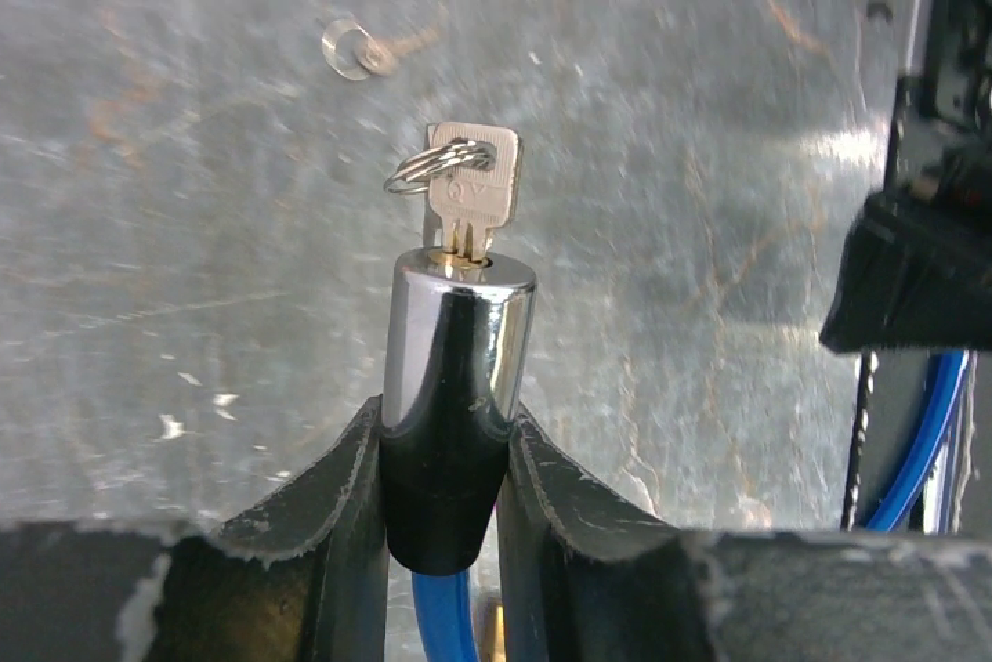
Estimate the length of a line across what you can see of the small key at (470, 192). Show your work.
Actual size ≈ 1.5 cm
Endpoints: (428, 188), (516, 197)
Size in the image = sqrt((516 - 428)^2 + (197 - 188)^2) = 88 px
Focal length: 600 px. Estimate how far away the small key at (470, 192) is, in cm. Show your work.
Depth = focal length * actual size / size in the image = 600 * 1.5 / 88 = 10.2 cm
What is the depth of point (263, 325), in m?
0.27
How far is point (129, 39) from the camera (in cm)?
26.1
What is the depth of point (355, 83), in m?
0.28
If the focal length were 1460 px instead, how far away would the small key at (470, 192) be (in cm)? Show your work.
Depth = focal length * actual size / size in the image = 1460 * 1.5 / 88 = 24.9 cm
